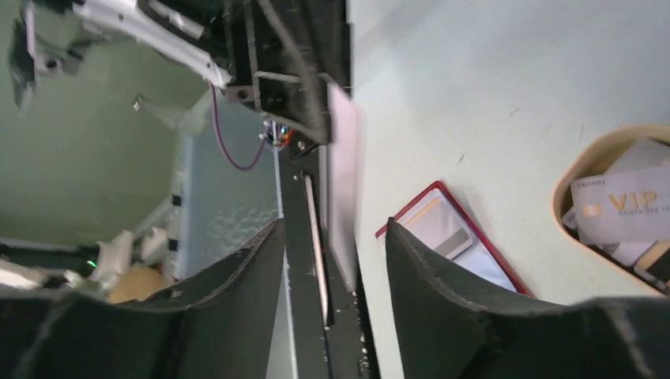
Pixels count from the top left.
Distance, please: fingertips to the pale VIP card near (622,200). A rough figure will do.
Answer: 238 millimetres
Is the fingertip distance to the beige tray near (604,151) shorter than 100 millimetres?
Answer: no
